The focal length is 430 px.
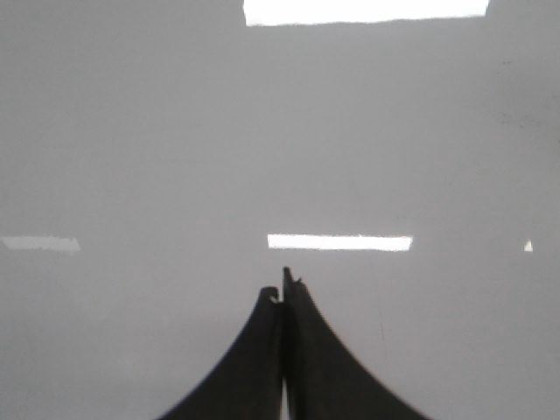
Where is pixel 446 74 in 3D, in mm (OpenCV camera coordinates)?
(160, -118, 410)

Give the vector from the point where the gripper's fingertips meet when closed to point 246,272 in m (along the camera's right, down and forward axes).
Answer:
(-0.030, 0.031, 0.259)

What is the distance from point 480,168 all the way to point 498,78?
9.2 centimetres

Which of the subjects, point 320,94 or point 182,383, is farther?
point 320,94

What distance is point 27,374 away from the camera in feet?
1.223

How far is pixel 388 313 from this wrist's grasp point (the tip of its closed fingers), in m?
0.269

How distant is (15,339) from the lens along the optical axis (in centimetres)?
37.8

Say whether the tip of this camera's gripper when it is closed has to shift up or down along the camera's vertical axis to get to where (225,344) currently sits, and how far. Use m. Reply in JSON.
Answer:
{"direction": "down", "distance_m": 0.090}

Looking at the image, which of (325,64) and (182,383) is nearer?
(182,383)

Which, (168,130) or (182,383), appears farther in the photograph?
(168,130)

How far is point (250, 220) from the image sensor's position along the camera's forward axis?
384 mm

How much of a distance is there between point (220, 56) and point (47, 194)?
20.9 cm

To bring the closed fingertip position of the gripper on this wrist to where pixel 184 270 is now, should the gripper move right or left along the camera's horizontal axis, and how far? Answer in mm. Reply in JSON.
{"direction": "left", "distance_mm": 85}

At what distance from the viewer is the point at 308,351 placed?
0.080 meters

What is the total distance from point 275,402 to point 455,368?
0.338m

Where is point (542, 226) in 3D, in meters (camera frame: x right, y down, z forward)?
(0.226, 0.022, 0.371)

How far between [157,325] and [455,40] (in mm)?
381

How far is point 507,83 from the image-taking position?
0.405m

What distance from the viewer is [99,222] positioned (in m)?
0.393

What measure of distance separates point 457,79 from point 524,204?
0.425 feet

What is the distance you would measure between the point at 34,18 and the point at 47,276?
0.262 m

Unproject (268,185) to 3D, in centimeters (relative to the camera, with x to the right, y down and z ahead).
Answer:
(-0.8, -1.3, 39.1)

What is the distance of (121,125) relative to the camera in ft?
1.359

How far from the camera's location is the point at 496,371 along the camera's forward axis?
0.349 m

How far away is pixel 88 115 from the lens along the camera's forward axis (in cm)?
41.9
